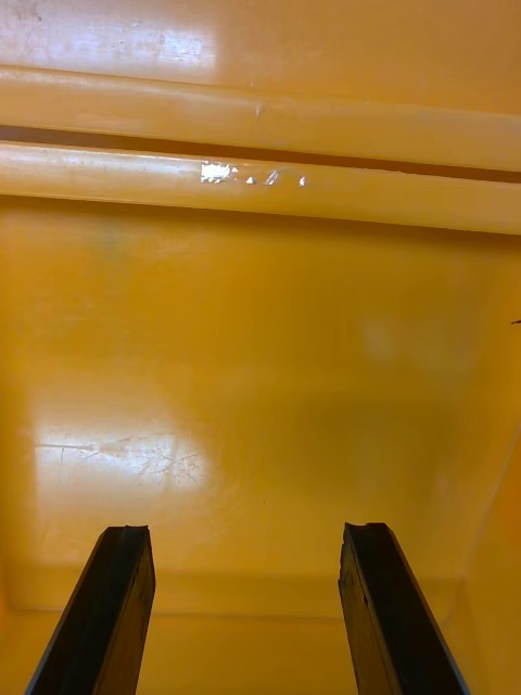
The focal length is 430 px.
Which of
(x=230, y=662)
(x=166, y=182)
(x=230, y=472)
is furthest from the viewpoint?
(x=230, y=662)

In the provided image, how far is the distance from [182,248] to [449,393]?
6.23 inches

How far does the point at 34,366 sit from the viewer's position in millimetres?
216

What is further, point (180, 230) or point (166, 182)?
point (180, 230)

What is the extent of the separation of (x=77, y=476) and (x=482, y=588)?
256mm

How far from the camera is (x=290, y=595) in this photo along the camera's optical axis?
0.911ft

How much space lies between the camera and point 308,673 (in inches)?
10.40

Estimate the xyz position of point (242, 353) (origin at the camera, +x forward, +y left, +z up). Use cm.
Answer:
(21.6, 0.4, -0.8)

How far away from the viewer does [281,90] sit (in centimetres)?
17.3

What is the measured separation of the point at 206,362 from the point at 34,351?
8.7 centimetres

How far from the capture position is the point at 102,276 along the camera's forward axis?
200mm

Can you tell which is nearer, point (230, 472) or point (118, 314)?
point (118, 314)

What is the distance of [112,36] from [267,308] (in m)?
0.129

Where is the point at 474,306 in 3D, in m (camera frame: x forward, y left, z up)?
(0.210, -0.111, 0.015)

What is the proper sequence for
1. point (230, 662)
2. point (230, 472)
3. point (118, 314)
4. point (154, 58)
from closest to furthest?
point (154, 58), point (118, 314), point (230, 472), point (230, 662)

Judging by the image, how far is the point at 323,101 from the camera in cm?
12.2

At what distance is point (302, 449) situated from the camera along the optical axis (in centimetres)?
23.7

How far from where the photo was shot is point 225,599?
0.278 meters

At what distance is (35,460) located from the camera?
237 mm

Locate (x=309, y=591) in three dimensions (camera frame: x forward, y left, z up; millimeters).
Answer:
(277, -39, -166)

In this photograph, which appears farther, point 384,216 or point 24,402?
point 24,402

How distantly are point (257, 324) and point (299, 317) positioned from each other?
0.020 meters
